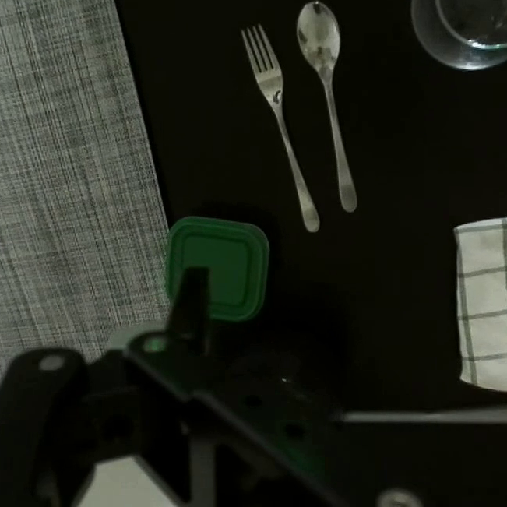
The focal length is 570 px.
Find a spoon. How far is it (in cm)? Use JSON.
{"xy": [317, 21], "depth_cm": 45.3}
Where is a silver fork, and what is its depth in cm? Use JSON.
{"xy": [265, 65], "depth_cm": 48.0}
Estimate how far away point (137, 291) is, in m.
0.552
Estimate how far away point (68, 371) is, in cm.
10.4
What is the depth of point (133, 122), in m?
0.509
